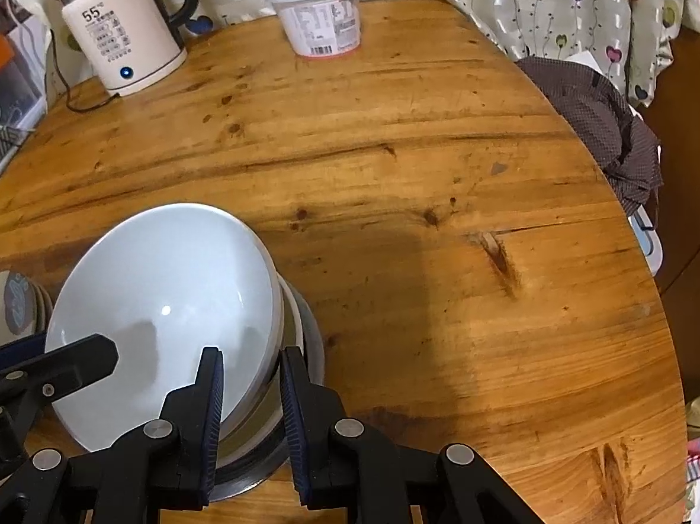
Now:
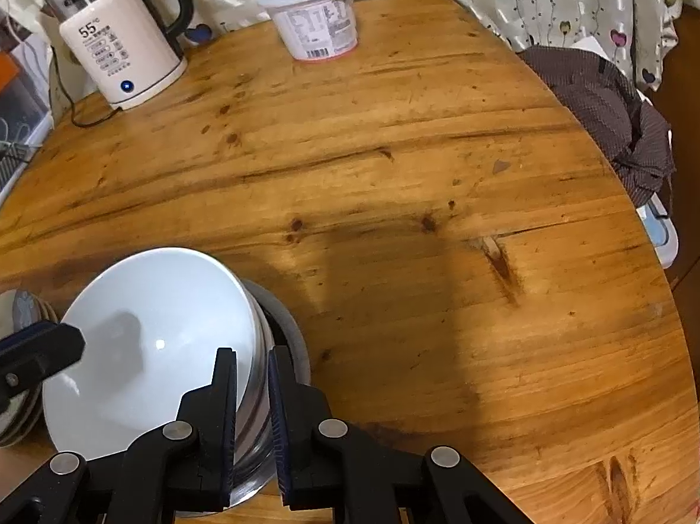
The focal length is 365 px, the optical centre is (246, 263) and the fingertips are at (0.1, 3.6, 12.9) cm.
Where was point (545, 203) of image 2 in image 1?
[541, 205]
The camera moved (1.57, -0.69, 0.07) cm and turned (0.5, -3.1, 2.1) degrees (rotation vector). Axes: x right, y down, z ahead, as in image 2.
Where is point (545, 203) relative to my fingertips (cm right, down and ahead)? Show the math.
In image 1: (541, 205)
Lens distortion: too large to triangulate
Depth: about 17.7 cm
Right of the camera: about 19.7 cm
Down from the camera: about -4.0 cm
Offset = (right, down, depth) - fingertips = (19.7, -4.0, 17.7) - (0.1, 3.6, 12.9) = (19.6, -7.6, 4.8) cm
Would closing now pinch that exact spot? no
